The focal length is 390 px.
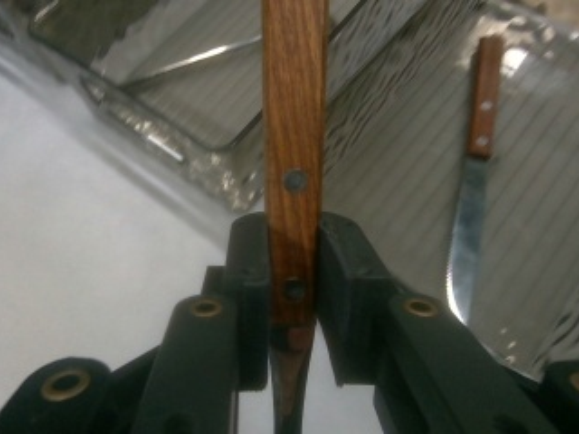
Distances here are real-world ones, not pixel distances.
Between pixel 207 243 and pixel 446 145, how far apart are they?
0.549 feet

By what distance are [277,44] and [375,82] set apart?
152mm

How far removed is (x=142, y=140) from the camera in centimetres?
25.0

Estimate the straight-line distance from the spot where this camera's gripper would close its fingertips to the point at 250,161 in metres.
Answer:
0.10

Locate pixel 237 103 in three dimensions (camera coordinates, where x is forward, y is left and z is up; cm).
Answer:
(28.2, 3.8, 8.2)

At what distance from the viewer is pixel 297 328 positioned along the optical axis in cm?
8.6

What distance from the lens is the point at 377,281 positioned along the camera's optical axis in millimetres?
71

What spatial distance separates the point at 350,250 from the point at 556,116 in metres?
0.27

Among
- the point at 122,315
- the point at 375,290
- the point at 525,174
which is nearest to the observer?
the point at 375,290

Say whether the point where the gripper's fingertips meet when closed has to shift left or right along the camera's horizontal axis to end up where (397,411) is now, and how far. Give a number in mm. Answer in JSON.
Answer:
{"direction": "right", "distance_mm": 18}

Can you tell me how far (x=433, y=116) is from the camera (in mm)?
275

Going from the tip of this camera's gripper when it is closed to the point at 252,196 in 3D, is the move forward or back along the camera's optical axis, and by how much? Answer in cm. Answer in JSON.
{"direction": "forward", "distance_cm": 12.8}

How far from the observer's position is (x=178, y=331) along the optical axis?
0.197 feet

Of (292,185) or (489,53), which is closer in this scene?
(292,185)

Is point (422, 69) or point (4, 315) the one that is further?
point (422, 69)

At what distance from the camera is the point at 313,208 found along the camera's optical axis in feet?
0.27

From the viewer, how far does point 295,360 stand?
3.48 inches

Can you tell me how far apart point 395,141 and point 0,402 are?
284 mm

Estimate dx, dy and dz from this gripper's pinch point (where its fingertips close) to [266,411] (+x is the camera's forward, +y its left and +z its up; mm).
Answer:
(92, 11, -95)

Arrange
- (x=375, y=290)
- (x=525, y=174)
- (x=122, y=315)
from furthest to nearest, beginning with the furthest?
1. (x=525, y=174)
2. (x=122, y=315)
3. (x=375, y=290)

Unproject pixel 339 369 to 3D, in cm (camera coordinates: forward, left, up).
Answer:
(7.5, -0.9, -2.9)

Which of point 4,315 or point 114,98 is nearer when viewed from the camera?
point 114,98

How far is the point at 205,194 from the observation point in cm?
25.3

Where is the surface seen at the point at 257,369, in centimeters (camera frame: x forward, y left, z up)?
(7.2, 0.6, -2.8)

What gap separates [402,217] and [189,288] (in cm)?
13.6

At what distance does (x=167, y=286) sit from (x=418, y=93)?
214 millimetres

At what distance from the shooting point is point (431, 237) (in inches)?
9.45
